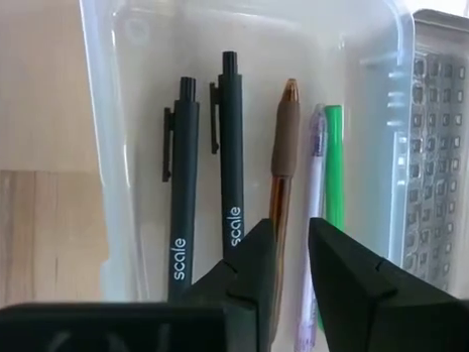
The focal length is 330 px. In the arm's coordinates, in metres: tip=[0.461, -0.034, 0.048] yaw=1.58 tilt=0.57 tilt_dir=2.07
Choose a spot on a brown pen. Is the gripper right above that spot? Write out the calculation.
Brown pen: at (284, 172)
Going straight down, the gripper lands at: (241, 212)
Error right in the picture ≈ 0.024 m
Error up in the picture ≈ 0.017 m
Picture right, in the arm's axes = (cos(yaw), sin(yaw)) = (cos(1.58), sin(1.58)) = (-0.009, 1.000)
Picture up, in the arm's axes = (-sin(yaw), cos(yaw)) = (-1.000, -0.009)
Move = error right × picture right + error up × picture up = 0.024 × (-0.009, 1.000) + 0.017 × (-1.000, -0.009) = (-0.017, 0.024) m
Goal = tip + move = (0.461, -0.034) + (-0.017, 0.024) = (0.444, -0.010) m
Length of the move = √((-0.017)² + 0.024²) = 0.029 m
Lined up (within 0.02 m)? 0.029 ≥ 0.02, so no
